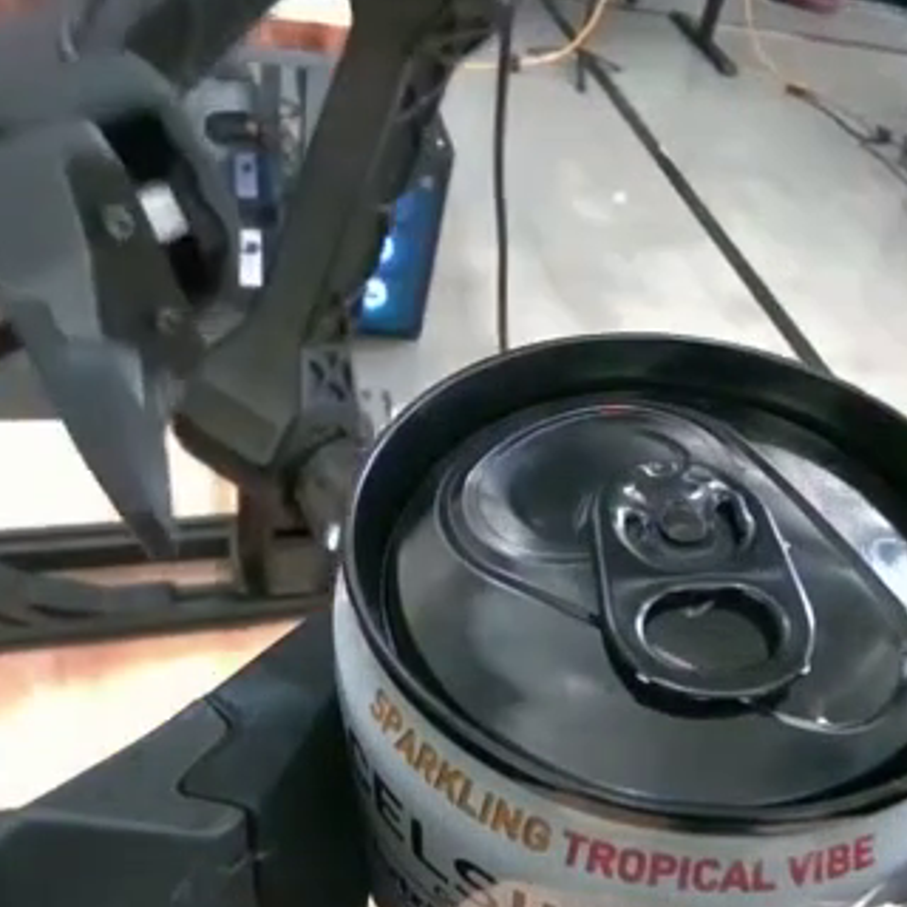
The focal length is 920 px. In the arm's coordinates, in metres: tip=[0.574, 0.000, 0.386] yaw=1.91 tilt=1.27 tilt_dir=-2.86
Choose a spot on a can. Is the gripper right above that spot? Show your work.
Can: pixel (681, 610)
Where the gripper would land: (661, 628)
Offset right in the image: about -0.008 m (measured parallel to the ground, though from here the point appears right of the landing spot)
Offset up in the image: about -0.026 m
Image right, in the arm's axes = (cos(yaw), sin(yaw)) = (cos(1.91), sin(1.91)) = (-0.333, 0.943)
Image up, in the arm's axes = (-sin(yaw), cos(yaw)) = (-0.943, -0.333)
Move = offset right * image right + offset up * image up = -0.008 * (-0.333, 0.943) + (-0.026) * (-0.943, -0.333) = (0.027, 0.001) m
Target = tip + move = (0.574, 0.000) + (0.027, 0.001) = (0.601, 0.001) m
Distance to move = sqrt(0.027^2 + 0.001^2) = 0.027 m
Lined up (within 0.02 m)? 0.027 >= 0.02, so no
